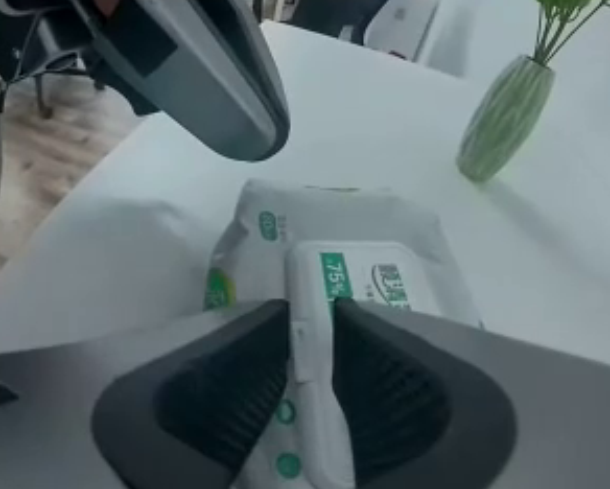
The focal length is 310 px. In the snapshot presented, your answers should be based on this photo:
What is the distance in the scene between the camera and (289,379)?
0.112 m

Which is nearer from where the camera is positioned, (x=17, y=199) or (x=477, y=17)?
(x=477, y=17)

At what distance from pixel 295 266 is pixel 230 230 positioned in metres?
0.037

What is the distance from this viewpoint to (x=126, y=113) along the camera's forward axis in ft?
4.971

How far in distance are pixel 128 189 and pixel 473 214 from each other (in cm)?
28.4

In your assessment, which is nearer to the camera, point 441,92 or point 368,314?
point 368,314

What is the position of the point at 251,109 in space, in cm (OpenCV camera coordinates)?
(-2.0, -4.8, 10.5)

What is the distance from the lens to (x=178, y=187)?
209 millimetres

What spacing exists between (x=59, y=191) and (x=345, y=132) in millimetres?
1334

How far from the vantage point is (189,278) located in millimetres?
172

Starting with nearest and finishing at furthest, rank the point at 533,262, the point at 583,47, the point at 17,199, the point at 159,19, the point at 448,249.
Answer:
the point at 159,19, the point at 448,249, the point at 533,262, the point at 583,47, the point at 17,199

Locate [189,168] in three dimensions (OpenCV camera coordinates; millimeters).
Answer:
(-87, -53, 223)

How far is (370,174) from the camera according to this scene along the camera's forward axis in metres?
0.273

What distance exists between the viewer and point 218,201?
0.692 feet

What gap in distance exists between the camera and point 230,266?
135mm

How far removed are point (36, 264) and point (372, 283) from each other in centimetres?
17.4

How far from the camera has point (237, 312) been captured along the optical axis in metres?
0.112

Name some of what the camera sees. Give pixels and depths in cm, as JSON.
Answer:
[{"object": "pack", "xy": [358, 255], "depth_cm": 14.9}]
